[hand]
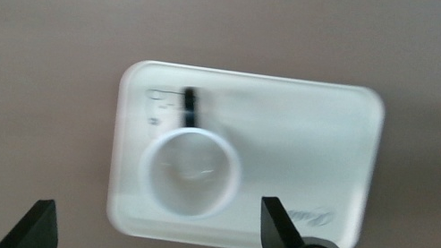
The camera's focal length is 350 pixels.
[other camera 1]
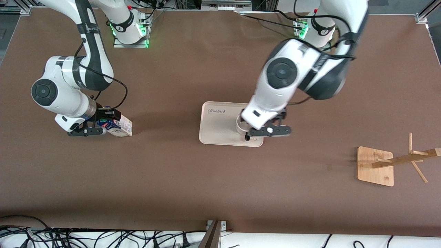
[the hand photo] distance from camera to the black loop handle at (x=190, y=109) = 409 millimetres
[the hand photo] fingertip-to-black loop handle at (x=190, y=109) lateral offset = right by 19 millimetres
